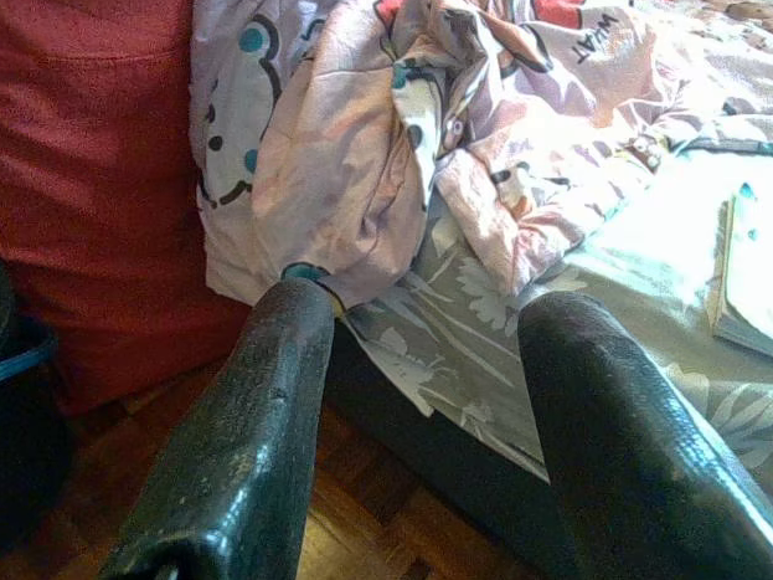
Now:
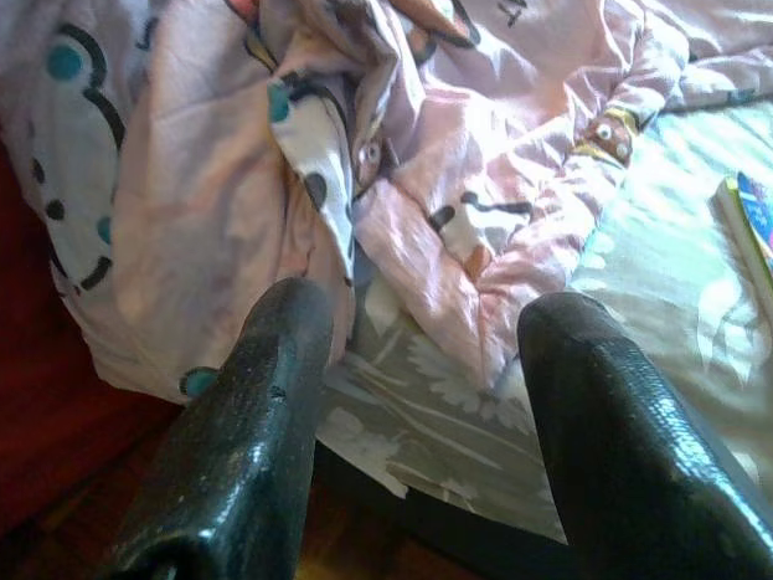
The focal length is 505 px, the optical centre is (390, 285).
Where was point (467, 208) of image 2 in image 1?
[520, 171]
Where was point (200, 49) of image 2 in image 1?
[351, 36]
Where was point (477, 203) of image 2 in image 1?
[528, 171]
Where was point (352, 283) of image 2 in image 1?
[426, 212]
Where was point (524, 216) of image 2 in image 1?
[562, 187]
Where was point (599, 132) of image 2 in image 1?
[636, 145]
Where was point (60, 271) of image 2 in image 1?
[203, 192]
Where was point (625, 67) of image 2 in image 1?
[667, 103]
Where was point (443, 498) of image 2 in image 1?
[460, 423]
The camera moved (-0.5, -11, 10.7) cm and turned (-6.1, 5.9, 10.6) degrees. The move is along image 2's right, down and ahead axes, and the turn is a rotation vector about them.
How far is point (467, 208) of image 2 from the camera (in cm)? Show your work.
Match in image 1: (520, 171)
Lens distortion: small
Corrected for the turn = (520, 171) rotated by (6.1, -5.9, -10.6) degrees = (441, 98)
Shift in y = 98 - 208 = -110 px
Pixels from centre = 98 - 285 = -187 px
Depth = (focal length × move down - pixels from centre × move ahead) / shift = (505 × (-11) - (-187) × 10.7) / (-110) = (-5555 - (-2000.9)) / (-110) = -3554.1 / (-110) = 32.3 cm
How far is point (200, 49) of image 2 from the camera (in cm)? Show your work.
Match in image 1: (351, 36)
Lens distortion: small
Corrected for the turn = (351, 36) rotated by (6.1, -5.9, -10.6) degrees = (240, -22)
Shift in y = -22 - 49 = -71 px
Pixels from centre = -22 - 285 = -307 px
Depth = (focal length × move down - pixels from centre × move ahead) / shift = (505 × (-11) - (-307) × 10.7) / (-71) = (-5555 - (-3284.9)) / (-71) = -2270.1 / (-71) = 32.0 cm
